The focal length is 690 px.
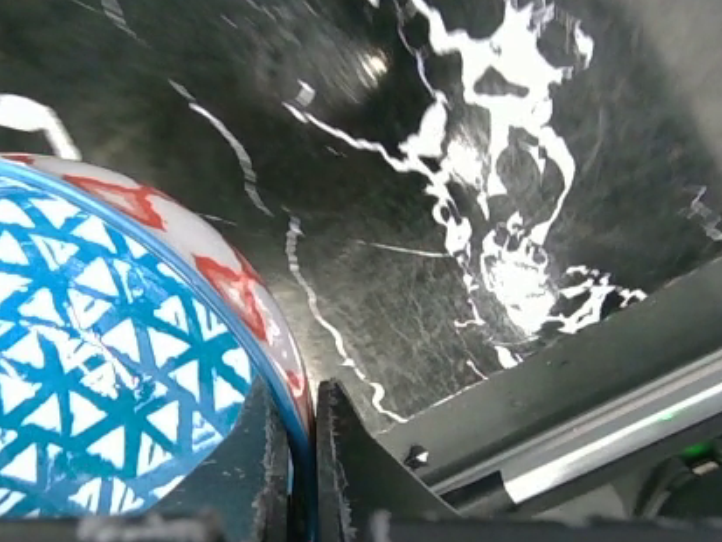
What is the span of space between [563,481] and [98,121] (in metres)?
0.219

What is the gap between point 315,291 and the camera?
0.249 m

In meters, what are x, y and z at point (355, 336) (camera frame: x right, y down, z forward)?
(-0.002, 0.024, 0.254)

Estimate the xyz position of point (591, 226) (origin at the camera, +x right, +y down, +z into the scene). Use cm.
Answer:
(7.7, -1.5, 23.7)

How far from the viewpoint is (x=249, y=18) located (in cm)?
22.3

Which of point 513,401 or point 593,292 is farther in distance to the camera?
point 513,401

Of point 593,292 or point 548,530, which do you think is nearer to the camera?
point 548,530

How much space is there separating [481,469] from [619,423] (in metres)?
0.057

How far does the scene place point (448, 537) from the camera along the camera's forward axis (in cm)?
3.6

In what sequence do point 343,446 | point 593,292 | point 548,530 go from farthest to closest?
1. point 593,292
2. point 343,446
3. point 548,530

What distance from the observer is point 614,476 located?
260 millimetres

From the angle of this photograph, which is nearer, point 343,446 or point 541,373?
point 343,446

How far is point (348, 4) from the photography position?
0.722ft

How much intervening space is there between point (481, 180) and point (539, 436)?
0.111 m

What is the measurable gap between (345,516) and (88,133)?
7.86 inches

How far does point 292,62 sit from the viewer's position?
0.226m

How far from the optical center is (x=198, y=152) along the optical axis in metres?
0.236

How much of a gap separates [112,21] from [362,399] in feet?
0.524

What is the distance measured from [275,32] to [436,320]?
4.45 inches

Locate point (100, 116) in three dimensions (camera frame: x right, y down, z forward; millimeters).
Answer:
(-90, -54, 234)

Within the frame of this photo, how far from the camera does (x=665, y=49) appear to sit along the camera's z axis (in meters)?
0.220

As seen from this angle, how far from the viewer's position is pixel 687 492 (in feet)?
0.788

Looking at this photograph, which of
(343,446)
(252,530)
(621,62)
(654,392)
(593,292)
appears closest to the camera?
(252,530)
